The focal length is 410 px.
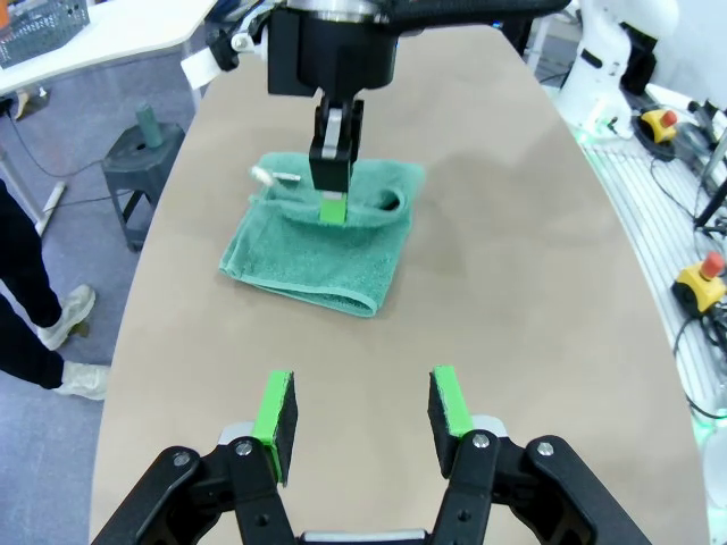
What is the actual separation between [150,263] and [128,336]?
89 millimetres

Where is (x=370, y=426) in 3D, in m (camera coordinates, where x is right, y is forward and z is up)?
(0.008, 0.330, -0.122)

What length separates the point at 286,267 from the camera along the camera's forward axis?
1.328 ft

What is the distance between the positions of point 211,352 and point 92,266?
4.885 feet

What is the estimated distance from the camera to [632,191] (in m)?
0.726

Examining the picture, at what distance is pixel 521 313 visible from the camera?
39.6 cm

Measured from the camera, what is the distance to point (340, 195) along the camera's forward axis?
1.062 ft

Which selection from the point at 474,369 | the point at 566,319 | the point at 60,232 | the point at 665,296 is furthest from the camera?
the point at 60,232

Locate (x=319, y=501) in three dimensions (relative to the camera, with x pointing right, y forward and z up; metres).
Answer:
(-0.033, 0.293, -0.174)

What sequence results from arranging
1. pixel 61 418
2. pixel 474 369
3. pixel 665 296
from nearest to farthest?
1. pixel 474 369
2. pixel 665 296
3. pixel 61 418

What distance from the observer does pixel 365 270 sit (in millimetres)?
398

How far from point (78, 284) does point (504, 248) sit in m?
1.643

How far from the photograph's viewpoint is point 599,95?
742 millimetres

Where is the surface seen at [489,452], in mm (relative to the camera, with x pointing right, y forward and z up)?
(32, 93, -42)

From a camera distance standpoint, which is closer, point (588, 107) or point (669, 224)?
point (669, 224)

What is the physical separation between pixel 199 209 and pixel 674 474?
602 mm

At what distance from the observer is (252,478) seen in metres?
0.085

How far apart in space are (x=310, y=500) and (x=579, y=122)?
91.4 cm

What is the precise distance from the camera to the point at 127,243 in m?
1.486

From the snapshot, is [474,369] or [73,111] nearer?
[474,369]

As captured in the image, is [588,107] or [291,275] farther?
[588,107]

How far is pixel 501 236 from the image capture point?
451 millimetres

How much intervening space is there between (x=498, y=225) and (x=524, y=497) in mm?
405
